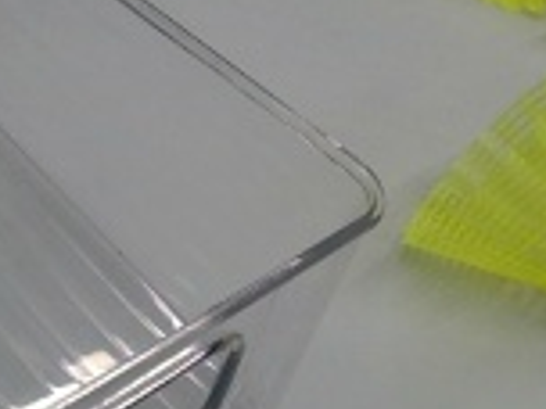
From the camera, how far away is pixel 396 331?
22.3cm

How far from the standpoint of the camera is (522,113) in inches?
9.48

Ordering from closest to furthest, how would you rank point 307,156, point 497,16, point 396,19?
point 307,156
point 396,19
point 497,16

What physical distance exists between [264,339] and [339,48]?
21.3 centimetres

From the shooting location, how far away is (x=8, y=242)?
0.683ft

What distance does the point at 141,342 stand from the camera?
196 millimetres

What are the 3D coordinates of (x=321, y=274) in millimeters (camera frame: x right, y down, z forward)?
(7, 11, 130)

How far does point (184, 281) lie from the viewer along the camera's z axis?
0.705 feet

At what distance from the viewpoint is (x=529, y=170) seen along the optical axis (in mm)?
241

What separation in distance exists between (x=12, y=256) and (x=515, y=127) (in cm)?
15.0

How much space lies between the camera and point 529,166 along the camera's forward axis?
0.241m

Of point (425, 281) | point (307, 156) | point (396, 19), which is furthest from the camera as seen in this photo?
point (396, 19)

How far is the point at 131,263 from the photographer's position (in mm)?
214

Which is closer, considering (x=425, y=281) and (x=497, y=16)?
(x=425, y=281)

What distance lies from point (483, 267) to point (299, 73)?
0.354ft

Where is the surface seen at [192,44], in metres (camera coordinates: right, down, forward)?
(-0.017, -0.032, 0.156)

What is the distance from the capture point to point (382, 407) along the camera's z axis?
203mm

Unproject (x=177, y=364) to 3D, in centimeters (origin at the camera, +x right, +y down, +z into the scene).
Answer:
(-1.4, 2.3, 11.3)

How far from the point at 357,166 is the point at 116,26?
67mm

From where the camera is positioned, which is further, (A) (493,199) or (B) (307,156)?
(A) (493,199)

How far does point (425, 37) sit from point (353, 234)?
0.244 m

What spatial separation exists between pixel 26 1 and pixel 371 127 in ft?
0.458
